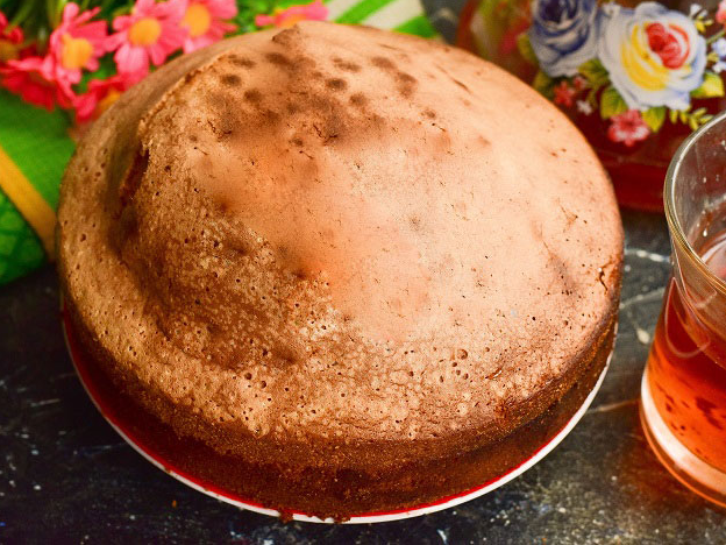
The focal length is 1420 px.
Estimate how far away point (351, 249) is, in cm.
55.4
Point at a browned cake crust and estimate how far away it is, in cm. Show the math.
Pixel: (337, 266)
Endpoints: (58, 233), (617, 303)
Span in the image = √((617 - 58)² + (303 - 233)²) = 563 px
Physical span ≈ 22.5 cm
Depth = focal length · physical span / span in the image = 1420 · 22.5 / 563 = 56.7 cm
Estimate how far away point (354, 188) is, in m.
0.563
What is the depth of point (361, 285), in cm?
55.2
